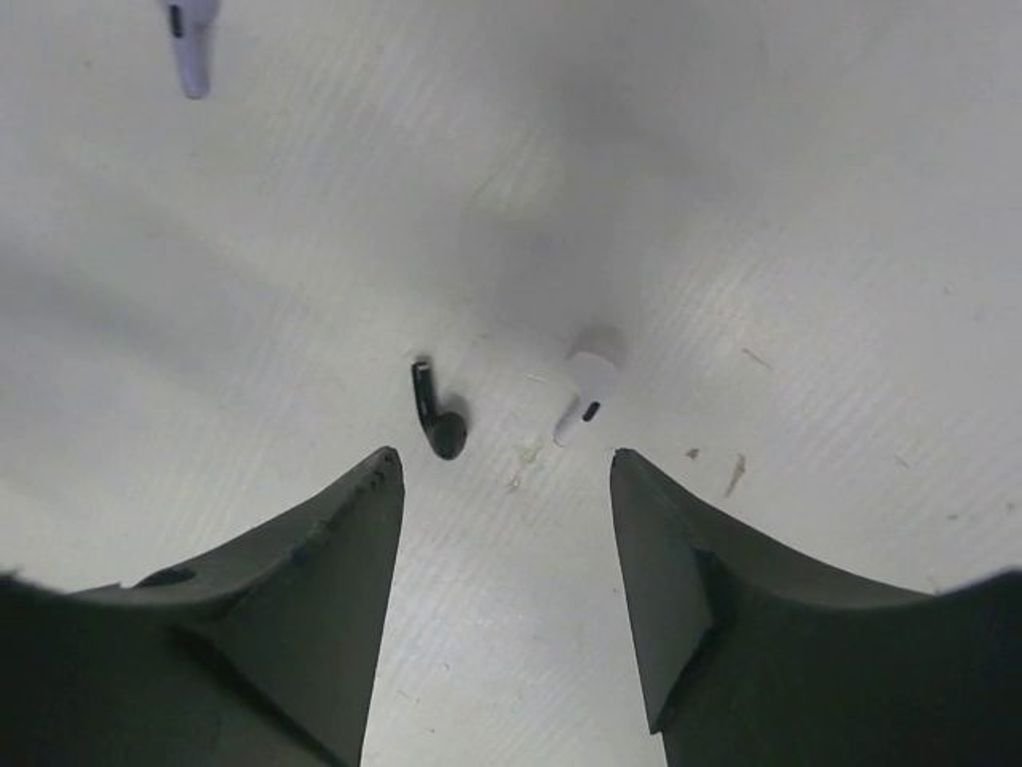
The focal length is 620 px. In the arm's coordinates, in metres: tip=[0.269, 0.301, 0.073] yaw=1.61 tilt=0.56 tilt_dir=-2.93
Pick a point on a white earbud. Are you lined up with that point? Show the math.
White earbud: pixel (588, 384)
Where the gripper would land: (528, 388)
Gap right in the image ≈ 0.020 m
Gap up in the image ≈ 0.002 m
Image right, in the arm's axes = (cos(yaw), sin(yaw)) = (cos(1.61), sin(1.61)) = (-0.039, 0.999)
Image up, in the arm's axes = (-sin(yaw), cos(yaw)) = (-0.999, -0.039)
Move = gap right × image right + gap up × image up = 0.020 × (-0.039, 0.999) + 0.002 × (-0.999, -0.039) = (-0.003, 0.020) m
Goal = tip + move = (0.269, 0.301) + (-0.003, 0.020) = (0.266, 0.321) m
Length of the move = √((-0.003)² + 0.020²) = 0.02022 m
Lined up (within 0.02 m)? 0.02022 ≥ 0.02, so no
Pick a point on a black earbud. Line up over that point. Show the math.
Black earbud: pixel (433, 414)
Where the gripper would land: (528, 388)
Gap right in the image ≈ -0.030 m
Gap up in the image ≈ -0.009 m
Image right, in the arm's axes = (cos(yaw), sin(yaw)) = (cos(1.61), sin(1.61)) = (-0.039, 0.999)
Image up, in the arm's axes = (-sin(yaw), cos(yaw)) = (-0.999, -0.039)
Move = gap right × image right + gap up × image up = -0.030 × (-0.039, 0.999) + (-0.009) × (-0.999, -0.039) = (0.010, -0.030) m
Goal = tip + move = (0.269, 0.301) + (0.010, -0.030) = (0.279, 0.271) m
Length of the move = √(0.010² + (-0.030)²) = 0.032 m
Lined up to begin with (within 0.02 m)? 0.032 ≥ 0.02, so no
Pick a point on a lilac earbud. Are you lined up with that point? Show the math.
Lilac earbud: pixel (190, 39)
Where the gripper would land: (528, 388)
Gap right in the image ≈ -0.094 m
Gap up in the image ≈ 0.102 m
Image right, in the arm's axes = (cos(yaw), sin(yaw)) = (cos(1.61), sin(1.61)) = (-0.039, 0.999)
Image up, in the arm's axes = (-sin(yaw), cos(yaw)) = (-0.999, -0.039)
Move = gap right × image right + gap up × image up = -0.094 × (-0.039, 0.999) + 0.102 × (-0.999, -0.039) = (-0.098, -0.098) m
Goal = tip + move = (0.269, 0.301) + (-0.098, -0.098) = (0.171, 0.203) m
Length of the move = √((-0.098)² + (-0.098)²) = 0.139 m
Lined up (within 0.02 m)? 0.139 ≥ 0.02, so no
